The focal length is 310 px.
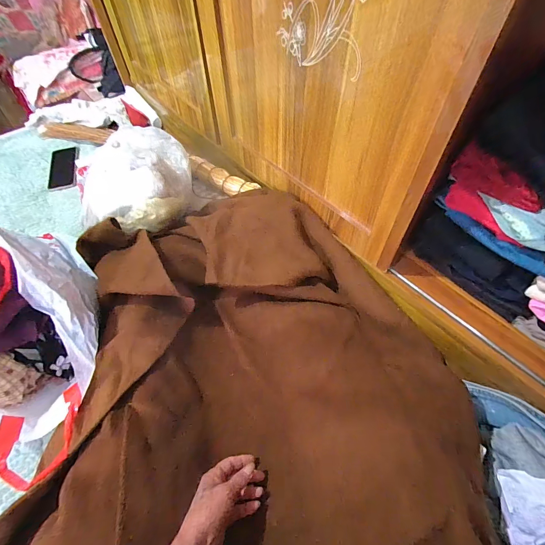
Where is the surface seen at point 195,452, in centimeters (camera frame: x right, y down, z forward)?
(-11.5, 26.6, 46.3)

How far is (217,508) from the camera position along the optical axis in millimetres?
379

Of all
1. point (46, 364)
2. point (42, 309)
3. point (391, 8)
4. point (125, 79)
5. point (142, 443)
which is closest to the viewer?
point (391, 8)

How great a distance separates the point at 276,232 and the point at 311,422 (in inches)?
13.80

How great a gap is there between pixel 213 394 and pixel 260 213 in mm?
355

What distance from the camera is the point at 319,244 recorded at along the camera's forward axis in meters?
0.655

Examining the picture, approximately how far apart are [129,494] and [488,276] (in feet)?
2.018

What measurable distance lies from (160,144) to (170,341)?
0.432 meters

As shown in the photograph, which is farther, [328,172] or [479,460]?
[328,172]

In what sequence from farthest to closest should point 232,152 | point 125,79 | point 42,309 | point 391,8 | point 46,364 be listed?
point 125,79, point 232,152, point 46,364, point 42,309, point 391,8

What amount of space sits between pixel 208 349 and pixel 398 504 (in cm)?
36.7

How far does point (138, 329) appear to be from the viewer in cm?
53.5

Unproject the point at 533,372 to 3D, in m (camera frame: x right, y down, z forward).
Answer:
(0.420, 0.161, 0.503)

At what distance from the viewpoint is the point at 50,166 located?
3.052 feet

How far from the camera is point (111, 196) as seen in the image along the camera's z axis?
0.616m

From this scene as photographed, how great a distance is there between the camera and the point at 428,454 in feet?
1.249

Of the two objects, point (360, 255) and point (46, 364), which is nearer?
point (46, 364)

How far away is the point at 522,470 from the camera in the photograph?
43.1cm

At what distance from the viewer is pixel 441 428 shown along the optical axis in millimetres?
410

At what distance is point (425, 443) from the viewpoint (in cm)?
38.8

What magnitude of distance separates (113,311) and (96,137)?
2.150ft

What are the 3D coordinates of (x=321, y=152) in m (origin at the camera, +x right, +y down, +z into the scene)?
(0.093, -0.226, 0.588)
